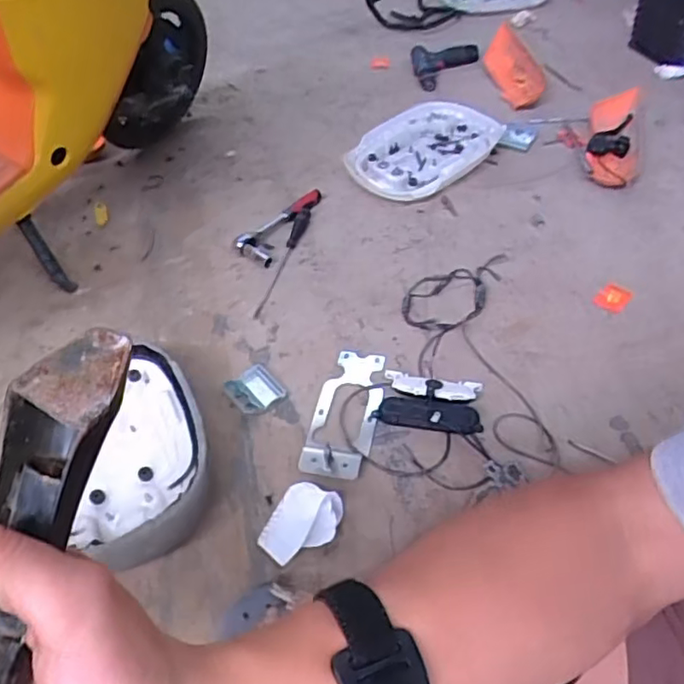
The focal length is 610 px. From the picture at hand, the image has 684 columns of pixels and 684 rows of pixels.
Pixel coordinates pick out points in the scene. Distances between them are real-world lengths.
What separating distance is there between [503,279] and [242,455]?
2.011 feet

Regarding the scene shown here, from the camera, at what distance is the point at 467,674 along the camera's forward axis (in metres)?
0.25

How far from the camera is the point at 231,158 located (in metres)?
1.59

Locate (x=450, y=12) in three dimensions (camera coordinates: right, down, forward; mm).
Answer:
(407, -1235, 2289)

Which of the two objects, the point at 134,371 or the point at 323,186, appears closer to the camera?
the point at 134,371

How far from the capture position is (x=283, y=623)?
23.7cm

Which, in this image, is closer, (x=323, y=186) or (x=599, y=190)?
(x=599, y=190)

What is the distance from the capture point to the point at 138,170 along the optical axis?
154.6cm

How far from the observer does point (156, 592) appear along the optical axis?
798mm

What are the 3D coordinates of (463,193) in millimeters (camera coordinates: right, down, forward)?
(283, -347, 1424)

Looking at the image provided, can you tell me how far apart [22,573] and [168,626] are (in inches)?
26.31

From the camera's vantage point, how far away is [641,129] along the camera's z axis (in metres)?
1.41

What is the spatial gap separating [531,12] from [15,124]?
1.75 m

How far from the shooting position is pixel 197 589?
31.59 inches

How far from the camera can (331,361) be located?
107.3 centimetres

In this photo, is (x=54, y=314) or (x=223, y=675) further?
(x=54, y=314)

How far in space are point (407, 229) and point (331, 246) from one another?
0.17 metres

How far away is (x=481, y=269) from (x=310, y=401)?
0.45 metres

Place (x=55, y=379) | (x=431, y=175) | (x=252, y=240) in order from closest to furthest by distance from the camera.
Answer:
(x=55, y=379)
(x=252, y=240)
(x=431, y=175)

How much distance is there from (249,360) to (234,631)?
0.47m

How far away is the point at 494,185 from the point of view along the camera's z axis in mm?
1445

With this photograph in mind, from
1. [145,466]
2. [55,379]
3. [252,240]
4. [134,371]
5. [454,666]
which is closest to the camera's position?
[55,379]

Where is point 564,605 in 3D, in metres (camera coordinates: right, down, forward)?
(0.099, 0.117, 0.271)
